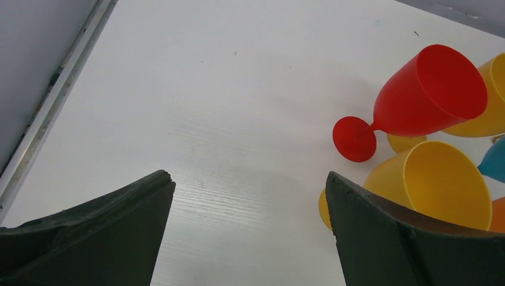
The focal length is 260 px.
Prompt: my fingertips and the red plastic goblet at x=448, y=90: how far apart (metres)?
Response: 0.266 meters.

